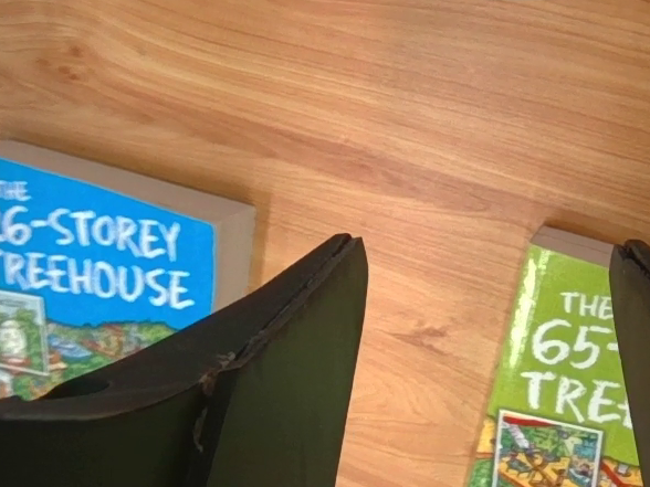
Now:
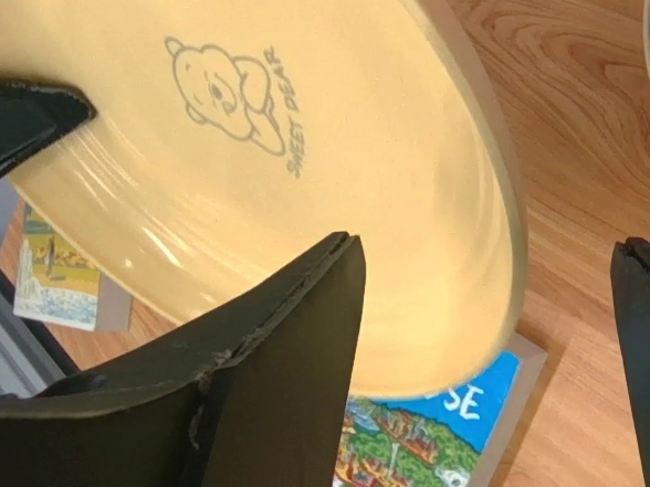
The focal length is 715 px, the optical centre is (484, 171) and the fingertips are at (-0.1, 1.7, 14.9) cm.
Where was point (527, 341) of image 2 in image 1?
[220, 199]
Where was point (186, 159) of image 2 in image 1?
out of view
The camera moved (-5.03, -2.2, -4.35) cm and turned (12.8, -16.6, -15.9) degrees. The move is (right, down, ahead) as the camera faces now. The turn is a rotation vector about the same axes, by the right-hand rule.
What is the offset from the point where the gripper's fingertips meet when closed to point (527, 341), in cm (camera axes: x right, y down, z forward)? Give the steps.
Match in image 1: (220, 199)
Lens distortion: small
With the camera's turn undone = (220, 199) rotated by (-12.8, 16.6, 15.9) degrees = (414, 311)
Shift in x = 414 − 527 = -113 px
Pixels from centre = 414 − 484 = -70 px
Depth = (focal length × move right − pixels from centre × move ahead) ÷ shift = (715 × (-5.03) − (-70) × (-4.35)) ÷ (-113) = (-3596.45 − 304.5) ÷ (-113) = -3900.95 ÷ (-113) = 34.5 cm
Right of the camera = (x − centre x) × depth ÷ focal length = (527 − 484) × 34.5 ÷ 715 = 2.1 cm
Down from the camera = (y − centre y) × depth ÷ focal length = (341 − 171) × 34.5 ÷ 715 = 8.2 cm
Offset = (right, down, depth) − fingertips = (2.1, 8.2, 34.5) − (-0.1, 1.7, 14.9) = (2.2, 6.5, 19.6) cm
Would the fingertips close on that exact spot? no
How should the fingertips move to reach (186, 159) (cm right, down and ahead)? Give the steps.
Match in image 1: out of view, so can't triangulate
Depth by eye ≈ 22.6 cm
Right of the camera = (x − centre x) × depth ÷ focal length = (186 − 484) × 22.6 ÷ 715 = -9.4 cm
Down from the camera = (y − centre y) × depth ÷ focal length = (159 − 171) × 22.6 ÷ 715 = -0.4 cm
Offset = (right, down, depth) − fingertips = (-9.4, -0.4, 22.6) − (-0.1, 1.7, 14.9) = (-9.3, -2.1, 7.7) cm
Would the fingertips close on that exact spot? no
